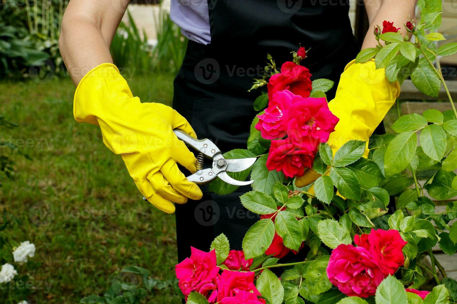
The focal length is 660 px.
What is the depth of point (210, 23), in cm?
117.3
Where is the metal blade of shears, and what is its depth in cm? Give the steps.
Location: (232, 180)
Endpoints: (217, 175), (250, 184)
Apparent size = √((250 − 217)² + (184 − 175)²) = 34 px
True size ≈ 5.3 cm
Depth = focal length × true size / apparent size = 660 × 5.3 / 34 = 102.9 cm
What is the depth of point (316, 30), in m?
1.183
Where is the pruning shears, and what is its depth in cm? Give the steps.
Location: (217, 162)
Endpoints: (173, 131), (252, 181)
Apparent size = √((252 − 173)² + (181 − 131)²) = 93 px
True size ≈ 15.2 cm
Depth = focal length × true size / apparent size = 660 × 15.2 / 93 = 107.9 cm
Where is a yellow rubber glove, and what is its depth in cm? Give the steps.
Location: (139, 136)
Endpoints: (88, 73), (192, 198)
Apparent size = √((192 − 88)² + (198 − 73)²) = 163 px
True size ≈ 26.4 cm
Depth = focal length × true size / apparent size = 660 × 26.4 / 163 = 106.9 cm
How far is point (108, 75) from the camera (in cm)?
109.1
